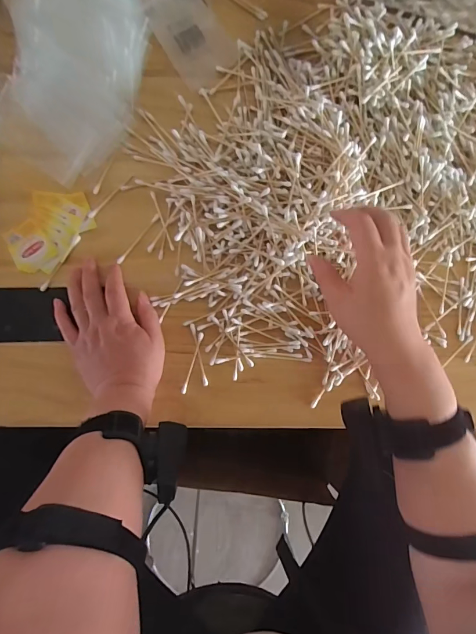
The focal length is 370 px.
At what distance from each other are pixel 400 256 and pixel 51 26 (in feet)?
1.407

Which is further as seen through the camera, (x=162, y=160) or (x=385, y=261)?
(x=162, y=160)

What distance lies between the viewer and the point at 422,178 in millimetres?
433

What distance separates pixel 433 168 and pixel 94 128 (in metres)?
0.387

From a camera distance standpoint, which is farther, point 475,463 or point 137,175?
point 137,175

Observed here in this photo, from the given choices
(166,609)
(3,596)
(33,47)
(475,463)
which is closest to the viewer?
(3,596)

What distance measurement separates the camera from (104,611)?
7.66 inches

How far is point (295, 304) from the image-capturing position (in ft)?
1.432

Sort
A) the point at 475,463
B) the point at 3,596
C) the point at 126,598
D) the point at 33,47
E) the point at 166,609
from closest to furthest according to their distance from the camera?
the point at 3,596 < the point at 126,598 < the point at 475,463 < the point at 33,47 < the point at 166,609

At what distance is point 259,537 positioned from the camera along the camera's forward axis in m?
0.906

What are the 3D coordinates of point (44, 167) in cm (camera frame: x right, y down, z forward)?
(-21.4, -16.5, 44.5)

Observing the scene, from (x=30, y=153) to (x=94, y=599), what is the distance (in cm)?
44.0

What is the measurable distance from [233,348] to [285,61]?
0.334m

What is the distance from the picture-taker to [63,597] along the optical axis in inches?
7.32

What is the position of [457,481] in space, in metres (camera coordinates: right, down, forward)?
(0.180, 0.135, 0.287)

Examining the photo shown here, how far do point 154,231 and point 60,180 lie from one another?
11.8 centimetres

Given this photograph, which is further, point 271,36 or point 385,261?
point 271,36

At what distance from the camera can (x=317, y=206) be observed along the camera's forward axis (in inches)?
15.97

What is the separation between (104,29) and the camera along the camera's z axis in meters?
0.424

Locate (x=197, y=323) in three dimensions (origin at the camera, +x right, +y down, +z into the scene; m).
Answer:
(-0.046, 0.009, 0.440)

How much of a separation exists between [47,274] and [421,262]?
1.441 feet

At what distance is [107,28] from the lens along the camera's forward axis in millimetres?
424

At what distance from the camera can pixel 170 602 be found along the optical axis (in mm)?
478
